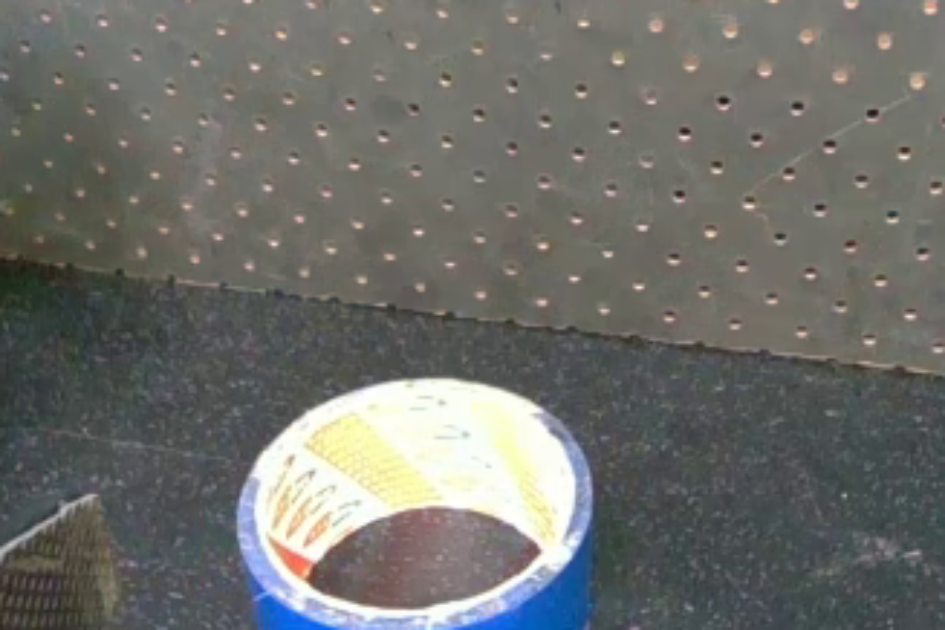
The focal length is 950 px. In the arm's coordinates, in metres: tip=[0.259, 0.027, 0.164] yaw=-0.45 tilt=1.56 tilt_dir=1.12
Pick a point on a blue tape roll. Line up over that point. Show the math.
Blue tape roll: pixel (414, 556)
Going straight down, the gripper lands: below the image
Gap right in the image ≈ -0.043 m
Gap up in the image ≈ 0.131 m
Image right, in the arm's axes = (cos(yaw), sin(yaw)) = (cos(-0.45), sin(-0.45)) = (0.900, -0.435)
Image up, in the arm's axes = (-sin(yaw), cos(yaw)) = (0.435, 0.900)
Move = gap right · image right + gap up · image up = -0.043 · (0.900, -0.435) + 0.131 · (0.435, 0.900) = (0.018, 0.137) m
Goal = tip + move = (0.259, 0.027) + (0.018, 0.137) = (0.277, 0.164) m
Length of the move = √(0.018² + 0.137²) = 0.138 m
Lined up already (within 0.02 m)? 0.138 ≥ 0.02, so no
